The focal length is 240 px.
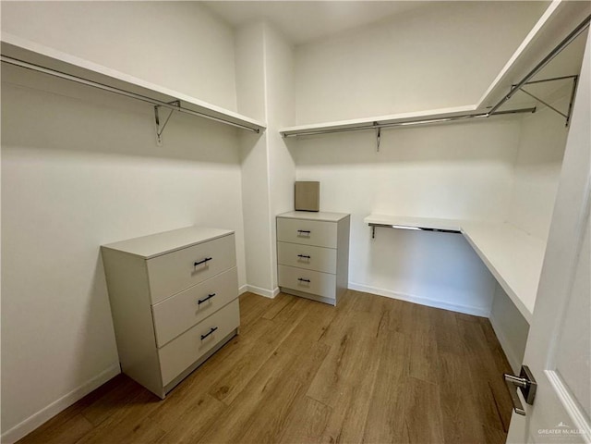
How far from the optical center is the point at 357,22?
2148 mm

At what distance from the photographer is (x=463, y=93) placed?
194 centimetres

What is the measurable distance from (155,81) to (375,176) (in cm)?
194

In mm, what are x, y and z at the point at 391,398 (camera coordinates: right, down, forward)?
(542, 997, 1350)

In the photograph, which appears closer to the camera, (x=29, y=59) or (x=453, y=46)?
(x=29, y=59)

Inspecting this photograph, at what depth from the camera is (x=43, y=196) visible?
3.82 ft

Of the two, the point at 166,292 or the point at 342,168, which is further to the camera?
the point at 342,168

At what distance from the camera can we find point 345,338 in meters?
1.84

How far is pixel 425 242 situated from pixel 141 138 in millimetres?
2430

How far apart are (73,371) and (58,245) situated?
719mm

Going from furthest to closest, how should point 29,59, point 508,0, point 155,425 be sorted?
1. point 508,0
2. point 155,425
3. point 29,59

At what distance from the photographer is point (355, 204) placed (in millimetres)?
2455

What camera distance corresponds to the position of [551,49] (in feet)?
2.83

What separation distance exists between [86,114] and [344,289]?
246 centimetres

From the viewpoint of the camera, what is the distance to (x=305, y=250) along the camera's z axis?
7.59 ft

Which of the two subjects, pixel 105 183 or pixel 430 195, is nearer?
pixel 105 183

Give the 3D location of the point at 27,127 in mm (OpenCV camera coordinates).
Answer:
(-1240, -438, 1101)

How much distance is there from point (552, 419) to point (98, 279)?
6.19 ft

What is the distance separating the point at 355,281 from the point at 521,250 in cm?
153

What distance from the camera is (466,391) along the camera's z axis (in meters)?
1.38

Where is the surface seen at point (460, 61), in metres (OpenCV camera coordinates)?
(1.32, -1.29, 1.91)

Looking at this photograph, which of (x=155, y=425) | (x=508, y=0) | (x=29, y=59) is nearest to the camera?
(x=29, y=59)

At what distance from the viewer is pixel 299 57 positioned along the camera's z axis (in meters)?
2.53
